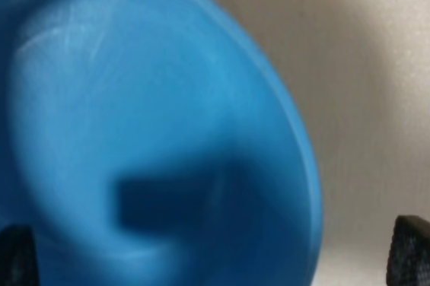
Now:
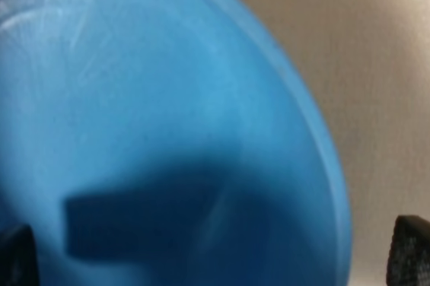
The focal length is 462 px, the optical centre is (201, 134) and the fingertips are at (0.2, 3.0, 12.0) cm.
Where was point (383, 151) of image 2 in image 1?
[360, 148]
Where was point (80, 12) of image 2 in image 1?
[98, 28]
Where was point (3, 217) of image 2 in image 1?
[27, 208]
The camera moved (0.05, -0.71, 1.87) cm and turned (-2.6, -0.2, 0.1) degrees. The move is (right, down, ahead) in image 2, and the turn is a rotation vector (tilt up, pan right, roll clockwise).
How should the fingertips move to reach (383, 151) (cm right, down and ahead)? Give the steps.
Same point in image 1: (360, 148)
Lens distortion: small
With the camera's turn undone = (360, 148) rotated by (2.6, 0.2, -0.1) degrees = (362, 127)
Parallax in y = 127 - 151 = -24 px
Pixels from centre = 127 - 134 = -7 px
Depth = (focal length · move down - pixels from centre · move ahead) / parallax = (462 · (-0.71) - (-7) · 1.87) / (-24) = (-328.02 - (-13.09)) / (-24) = -314.93 / (-24) = 13.1 cm
Right of the camera = (x - centre x) · depth / focal length = (383 - 201) · 13.1 / 462 = 5.2 cm
Down from the camera = (y - centre y) · depth / focal length = (151 - 134) · 13.1 / 462 = 0.5 cm
From the fingertips = (right, down, depth) - fingertips = (5.2, 0.5, 13.1) - (0.2, 3.0, 12.0) = (5.0, -2.5, 1.1) cm
If I closed now, would that point be between the fingertips? no
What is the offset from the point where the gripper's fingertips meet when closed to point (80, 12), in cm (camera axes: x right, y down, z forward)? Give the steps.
Same point in image 1: (98, 28)
Lens distortion: small
With the camera's turn undone = (98, 28) rotated by (2.6, 0.2, -0.1) degrees = (98, 6)
Parallax in x = 98 - 80 = 18 px
Pixels from centre = 98 - 201 = -103 px
Depth = (focal length · move right - pixels from centre · move ahead) / parallax = (462 · 0.05 - (-103) · 1.87) / 18 = (23.1 - (-192.61)) / 18 = 215.71 / 18 = 12.0 cm
Right of the camera = (x - centre x) · depth / focal length = (80 - 201) · 12.0 / 462 = -3.1 cm
Down from the camera = (y - centre y) · depth / focal length = (12 - 134) · 12.0 / 462 = -3.2 cm
From the fingertips = (right, down, depth) - fingertips = (-3.1, -3.2, 12.0) - (0.2, 3.0, 12.0) = (-3.3, -6.2, 0.0) cm
If I closed now, would that point be between the fingertips? no
